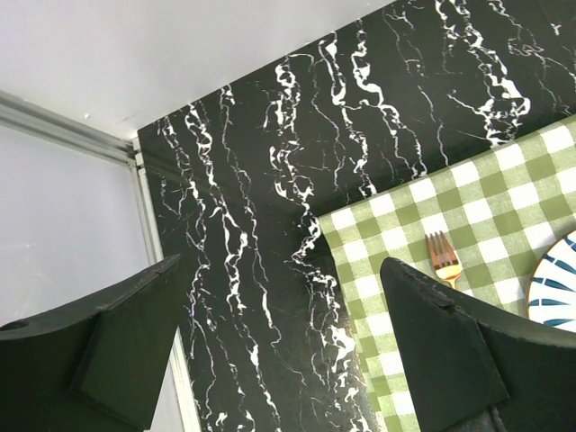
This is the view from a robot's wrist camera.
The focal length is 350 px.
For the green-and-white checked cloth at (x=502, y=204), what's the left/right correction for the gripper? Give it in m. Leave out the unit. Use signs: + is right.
+0.246
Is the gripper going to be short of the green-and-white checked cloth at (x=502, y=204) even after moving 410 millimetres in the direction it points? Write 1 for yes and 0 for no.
0
